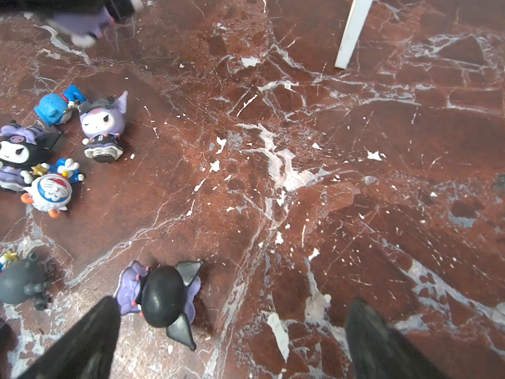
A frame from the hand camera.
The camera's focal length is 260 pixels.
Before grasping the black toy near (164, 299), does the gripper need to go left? yes
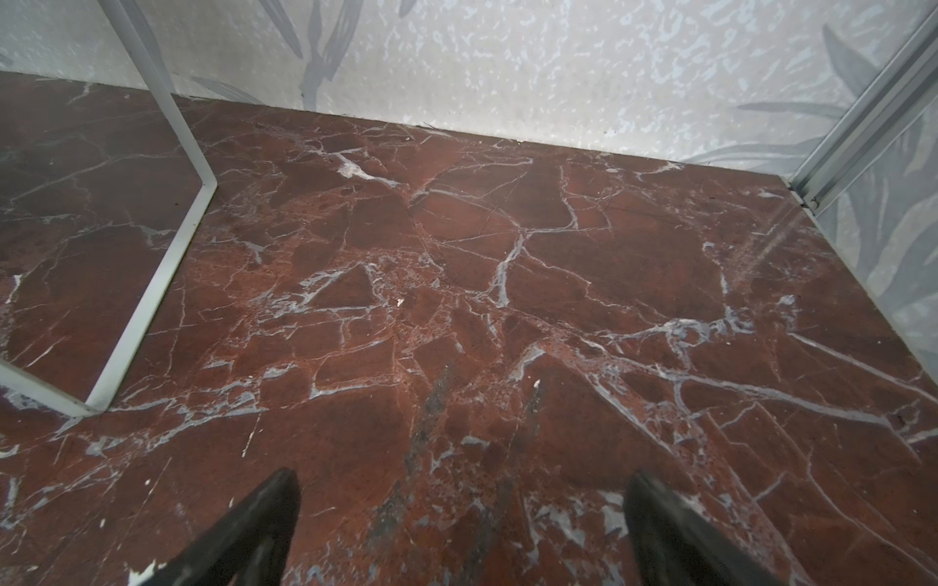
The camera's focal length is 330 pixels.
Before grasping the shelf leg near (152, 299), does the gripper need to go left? yes
